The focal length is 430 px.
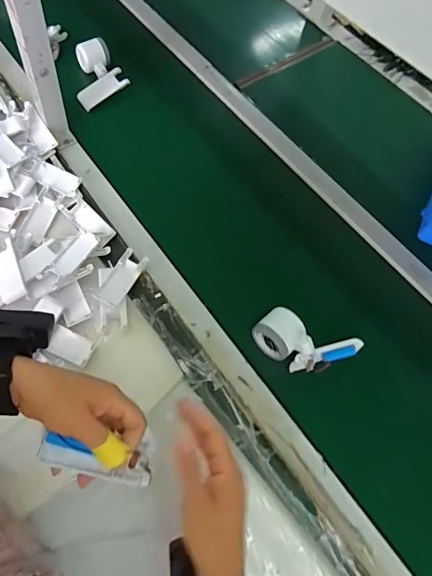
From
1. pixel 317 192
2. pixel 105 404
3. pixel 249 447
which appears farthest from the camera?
pixel 317 192

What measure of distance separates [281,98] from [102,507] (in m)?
0.816

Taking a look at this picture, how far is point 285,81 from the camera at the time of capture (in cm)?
92.0

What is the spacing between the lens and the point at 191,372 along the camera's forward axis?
62.9 centimetres

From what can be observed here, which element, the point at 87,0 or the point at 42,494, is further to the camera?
the point at 87,0

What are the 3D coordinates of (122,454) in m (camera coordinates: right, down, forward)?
(-0.083, 0.141, 0.384)

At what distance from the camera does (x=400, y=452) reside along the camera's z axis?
0.699 m

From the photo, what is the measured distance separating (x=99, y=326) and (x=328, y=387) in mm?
400

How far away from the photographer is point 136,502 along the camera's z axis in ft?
1.781

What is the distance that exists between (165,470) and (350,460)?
12.21 inches

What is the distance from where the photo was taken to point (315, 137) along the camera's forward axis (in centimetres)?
91.4

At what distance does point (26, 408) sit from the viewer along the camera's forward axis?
37.9 centimetres

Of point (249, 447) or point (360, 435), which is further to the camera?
point (360, 435)

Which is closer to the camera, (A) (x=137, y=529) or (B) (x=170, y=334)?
(A) (x=137, y=529)

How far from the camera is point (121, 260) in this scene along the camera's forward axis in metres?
0.654

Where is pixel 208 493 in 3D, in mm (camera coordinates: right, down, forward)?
(-10, 171, 392)

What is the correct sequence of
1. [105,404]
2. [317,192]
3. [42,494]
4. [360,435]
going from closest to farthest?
1. [105,404]
2. [42,494]
3. [360,435]
4. [317,192]

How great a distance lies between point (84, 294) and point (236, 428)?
11.19 inches

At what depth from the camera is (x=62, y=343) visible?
0.603 meters

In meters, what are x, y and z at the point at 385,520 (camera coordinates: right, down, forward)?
(0.219, 0.303, 0.652)

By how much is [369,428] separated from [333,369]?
10.2cm

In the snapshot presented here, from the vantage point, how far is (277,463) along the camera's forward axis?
60.7 cm

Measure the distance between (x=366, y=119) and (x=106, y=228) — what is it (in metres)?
0.609
